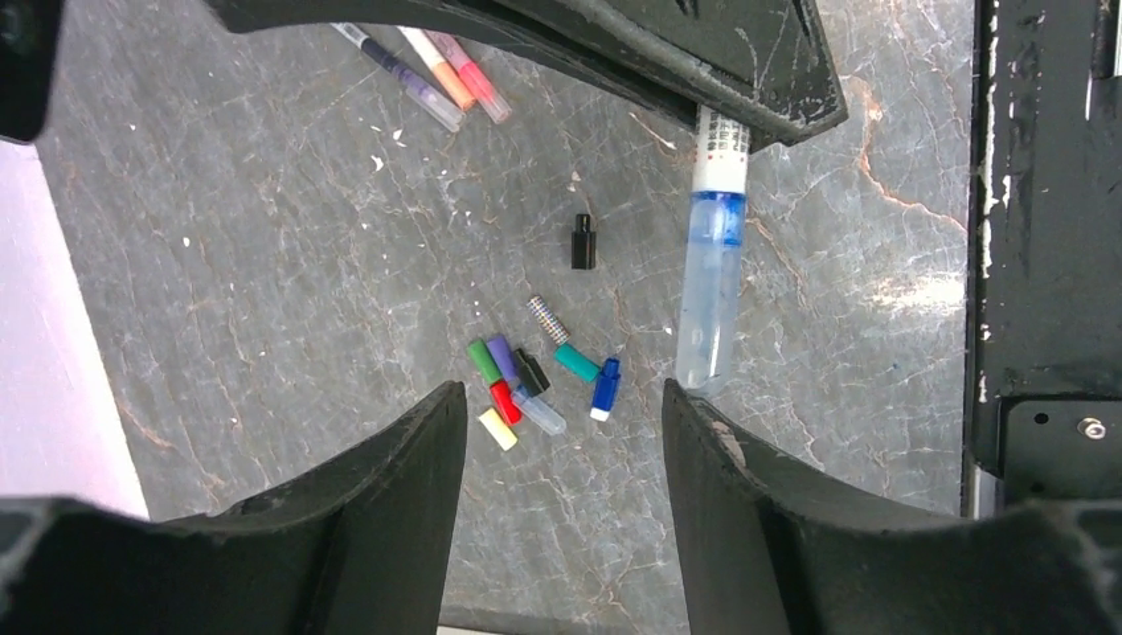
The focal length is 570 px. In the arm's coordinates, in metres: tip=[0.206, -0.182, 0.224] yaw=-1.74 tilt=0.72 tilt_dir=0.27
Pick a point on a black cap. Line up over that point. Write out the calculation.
Black cap: at (582, 237)
Spot straight below the gripper: (691, 270)
Error right in the image ≈ -0.064 m
Error up in the image ≈ 0.018 m
Image right, in the arm's axes = (cos(yaw), sin(yaw)) = (cos(-1.74), sin(-1.74)) = (-0.168, -0.986)
Image up, in the arm's axes = (-sin(yaw), cos(yaw)) = (0.986, -0.168)
Move = error right · image right + error up · image up = -0.064 · (-0.168, -0.986) + 0.018 · (0.986, -0.168) = (0.029, 0.060) m
Target = tip + move = (0.206, -0.182) + (0.029, 0.060) = (0.235, -0.122) m
Distance to move = √(0.029² + 0.060²) = 0.067 m
Lined up already (within 0.02 m)? 0.067 ≥ 0.02, so no
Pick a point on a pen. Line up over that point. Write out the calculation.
Pen: at (422, 93)
Spot straight below the gripper: (691, 270)
Error right in the image ≈ -0.169 m
Error up in the image ≈ 0.107 m
Image right, in the arm's axes = (cos(yaw), sin(yaw)) = (cos(-1.74), sin(-1.74)) = (-0.168, -0.986)
Image up, in the arm's axes = (-sin(yaw), cos(yaw)) = (0.986, -0.168)
Move = error right · image right + error up · image up = -0.169 · (-0.168, -0.986) + 0.107 · (0.986, -0.168) = (0.134, 0.149) m
Target = tip + move = (0.206, -0.182) + (0.134, 0.149) = (0.340, -0.033) m
Distance to move = √(0.134² + 0.149²) = 0.200 m
Lined up already (within 0.02 m)? 0.200 ≥ 0.02, so no
